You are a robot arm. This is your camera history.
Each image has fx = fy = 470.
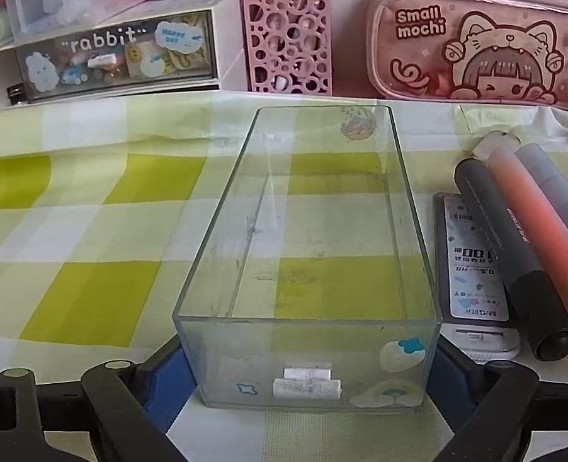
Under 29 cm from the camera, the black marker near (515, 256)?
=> yes
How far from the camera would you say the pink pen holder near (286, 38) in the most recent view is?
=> It's about 34.9 cm away.
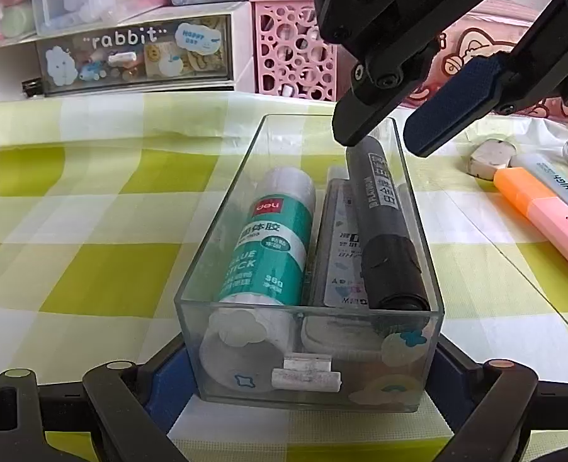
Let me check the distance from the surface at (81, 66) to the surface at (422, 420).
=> Just about 29.9 cm.
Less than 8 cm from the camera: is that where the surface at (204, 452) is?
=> no
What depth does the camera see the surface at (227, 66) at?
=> Roughly 29.4 cm.
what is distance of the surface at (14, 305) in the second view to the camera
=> About 18.6 cm.
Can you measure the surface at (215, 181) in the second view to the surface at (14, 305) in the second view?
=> I'd say 14.1 cm.
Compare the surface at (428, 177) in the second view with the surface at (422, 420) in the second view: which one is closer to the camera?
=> The surface at (422, 420) in the second view sits closer.
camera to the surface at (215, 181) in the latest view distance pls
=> Around 28.3 cm.
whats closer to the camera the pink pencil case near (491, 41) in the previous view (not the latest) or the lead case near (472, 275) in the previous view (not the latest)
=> The lead case is closer to the camera.
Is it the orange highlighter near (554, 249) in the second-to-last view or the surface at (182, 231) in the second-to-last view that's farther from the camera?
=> The more distant is the surface at (182, 231) in the second-to-last view.
